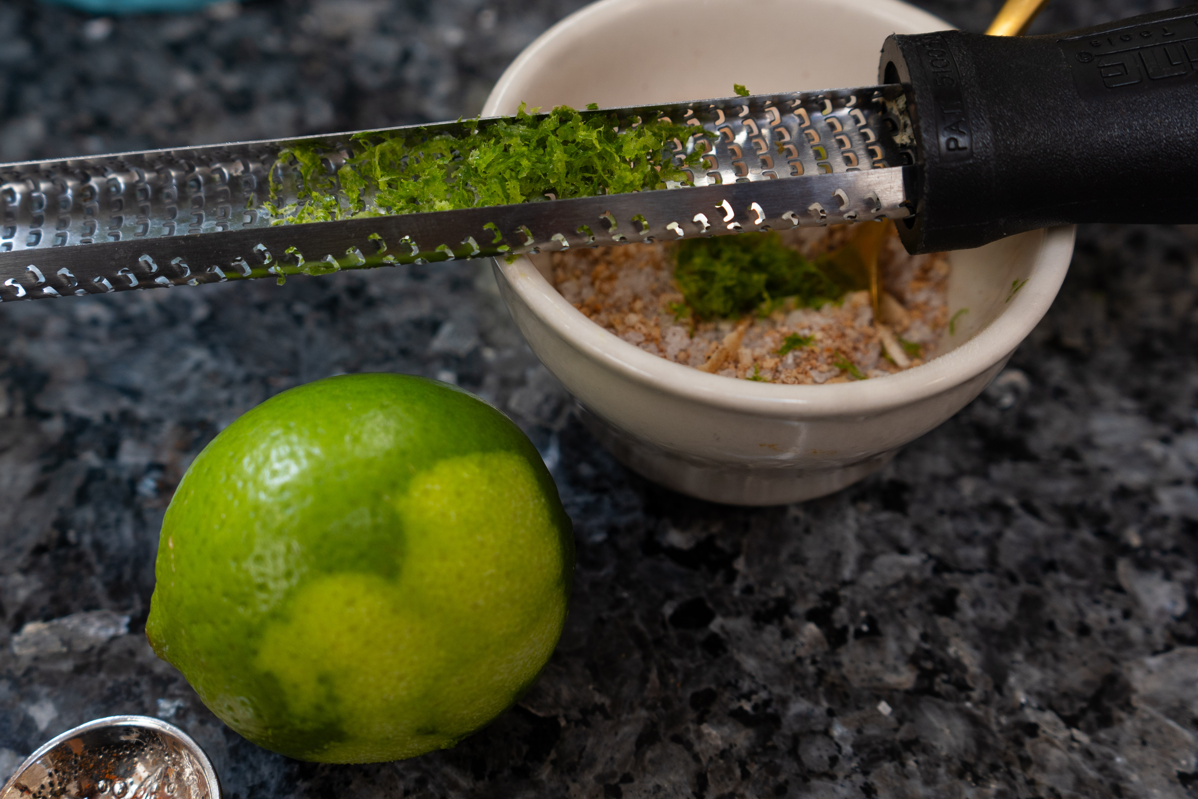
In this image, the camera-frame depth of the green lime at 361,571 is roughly 5.6 inches.
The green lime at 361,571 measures 2.3 inches across.
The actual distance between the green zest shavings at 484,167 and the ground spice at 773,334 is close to 2.3 inches.
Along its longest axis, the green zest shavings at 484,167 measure 2.6 inches.
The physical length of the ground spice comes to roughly 2.7 inches.
